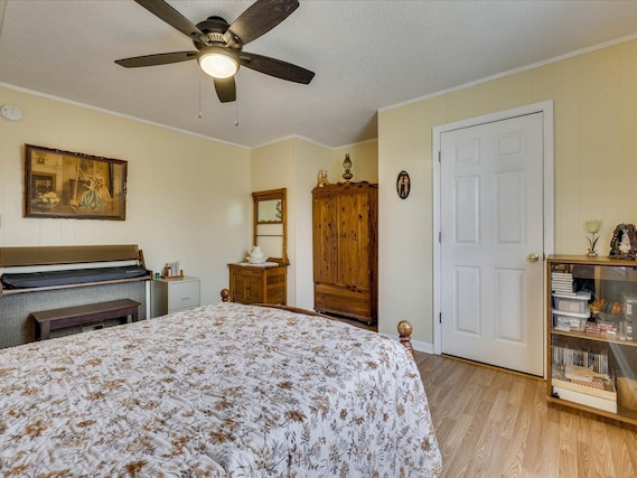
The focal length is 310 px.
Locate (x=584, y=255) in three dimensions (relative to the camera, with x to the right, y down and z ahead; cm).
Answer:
(188, 12, 216)

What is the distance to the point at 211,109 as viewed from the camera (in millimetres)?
3251

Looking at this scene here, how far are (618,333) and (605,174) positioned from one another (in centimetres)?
107

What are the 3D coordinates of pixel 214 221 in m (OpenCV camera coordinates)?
(-1.42, -0.25, 4.26)

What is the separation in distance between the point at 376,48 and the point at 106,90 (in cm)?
240

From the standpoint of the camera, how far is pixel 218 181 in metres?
4.30

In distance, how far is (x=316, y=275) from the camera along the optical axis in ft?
14.1

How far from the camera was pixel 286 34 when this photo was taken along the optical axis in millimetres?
2044

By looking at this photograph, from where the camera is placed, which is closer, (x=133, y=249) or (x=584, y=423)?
(x=584, y=423)

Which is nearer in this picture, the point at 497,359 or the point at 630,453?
the point at 630,453

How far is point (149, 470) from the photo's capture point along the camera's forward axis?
0.67 m

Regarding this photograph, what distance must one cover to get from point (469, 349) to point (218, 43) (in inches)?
117

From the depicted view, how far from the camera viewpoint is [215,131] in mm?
3953

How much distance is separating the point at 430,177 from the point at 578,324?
1.59 meters

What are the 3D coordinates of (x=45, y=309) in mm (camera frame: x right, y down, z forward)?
(-2445, 631, 2815)

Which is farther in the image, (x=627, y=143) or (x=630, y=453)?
(x=627, y=143)

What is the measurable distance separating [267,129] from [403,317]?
2.72 m

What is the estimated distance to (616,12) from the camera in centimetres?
183

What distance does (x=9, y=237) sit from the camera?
9.07ft

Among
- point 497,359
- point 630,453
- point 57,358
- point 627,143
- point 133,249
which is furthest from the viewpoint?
point 133,249

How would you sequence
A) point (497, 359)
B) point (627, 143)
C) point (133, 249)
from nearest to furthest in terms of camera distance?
point (627, 143) → point (497, 359) → point (133, 249)

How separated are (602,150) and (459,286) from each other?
55.3 inches

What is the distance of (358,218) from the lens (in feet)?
12.5
